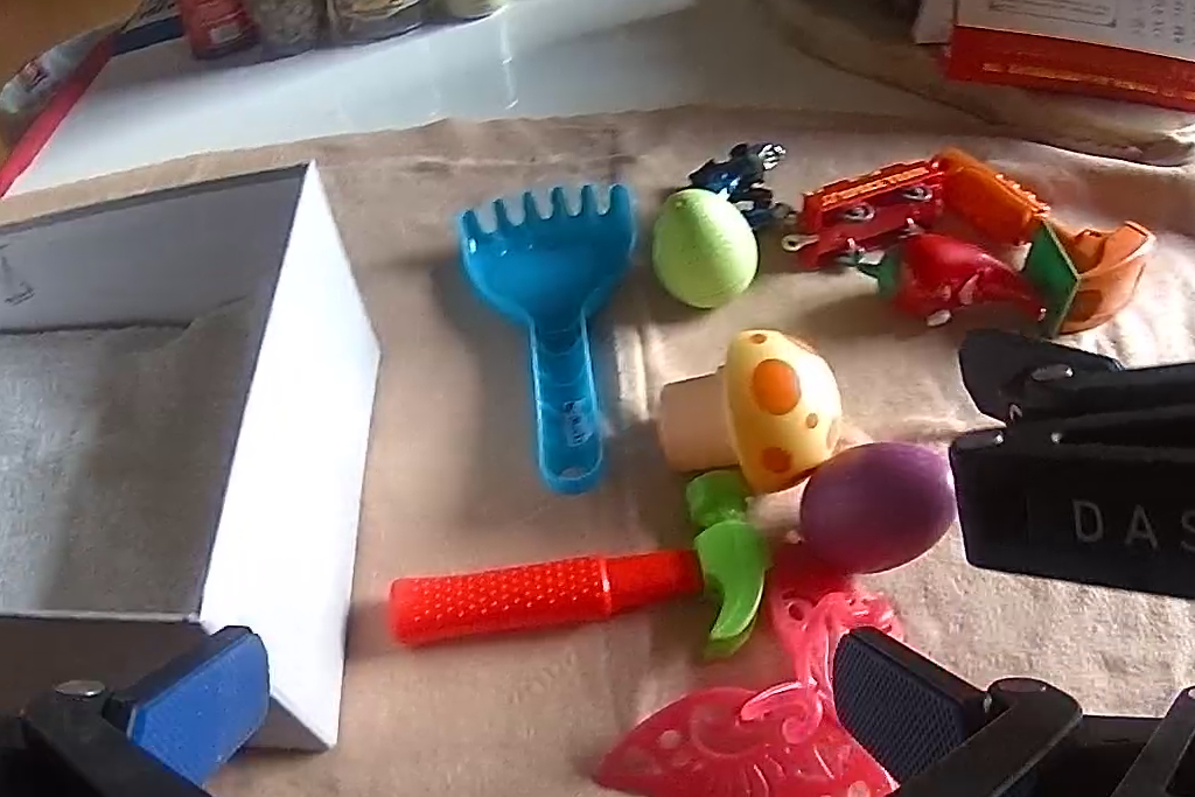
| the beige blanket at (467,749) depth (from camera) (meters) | 0.304 |
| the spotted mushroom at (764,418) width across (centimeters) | 5.4 |
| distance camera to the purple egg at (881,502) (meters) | 0.293 |
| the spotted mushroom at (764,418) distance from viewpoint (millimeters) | 322 |
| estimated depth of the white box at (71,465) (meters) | 0.368 |
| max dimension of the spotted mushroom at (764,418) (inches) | 3.0 |
